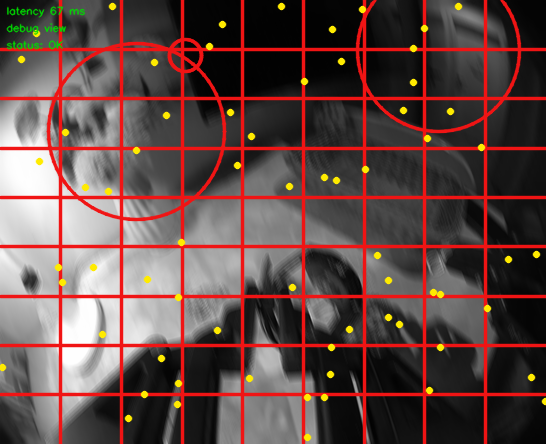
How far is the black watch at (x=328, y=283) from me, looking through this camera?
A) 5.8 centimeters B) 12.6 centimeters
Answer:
B) 12.6 centimeters
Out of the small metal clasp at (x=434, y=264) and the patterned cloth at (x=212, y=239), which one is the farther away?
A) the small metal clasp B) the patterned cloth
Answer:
B) the patterned cloth
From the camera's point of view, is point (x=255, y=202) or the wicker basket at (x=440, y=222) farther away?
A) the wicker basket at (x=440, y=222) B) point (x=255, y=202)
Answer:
B) point (x=255, y=202)
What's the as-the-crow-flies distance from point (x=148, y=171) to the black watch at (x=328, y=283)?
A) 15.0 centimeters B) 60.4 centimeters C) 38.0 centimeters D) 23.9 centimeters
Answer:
C) 38.0 centimeters
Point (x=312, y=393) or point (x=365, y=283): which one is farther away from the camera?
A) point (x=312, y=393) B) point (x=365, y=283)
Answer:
B) point (x=365, y=283)
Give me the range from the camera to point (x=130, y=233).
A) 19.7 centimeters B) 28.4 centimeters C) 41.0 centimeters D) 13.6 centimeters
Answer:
B) 28.4 centimeters
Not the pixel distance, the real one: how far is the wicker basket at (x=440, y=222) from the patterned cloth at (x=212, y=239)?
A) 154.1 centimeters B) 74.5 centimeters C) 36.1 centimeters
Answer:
C) 36.1 centimeters
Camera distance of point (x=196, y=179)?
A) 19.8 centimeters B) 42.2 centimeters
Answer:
B) 42.2 centimeters
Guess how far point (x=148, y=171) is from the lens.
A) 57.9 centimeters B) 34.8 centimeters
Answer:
B) 34.8 centimeters
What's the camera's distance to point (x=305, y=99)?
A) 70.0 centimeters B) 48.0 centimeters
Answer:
B) 48.0 centimeters
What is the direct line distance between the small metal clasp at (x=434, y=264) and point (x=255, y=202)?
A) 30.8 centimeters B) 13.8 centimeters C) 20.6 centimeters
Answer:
A) 30.8 centimeters
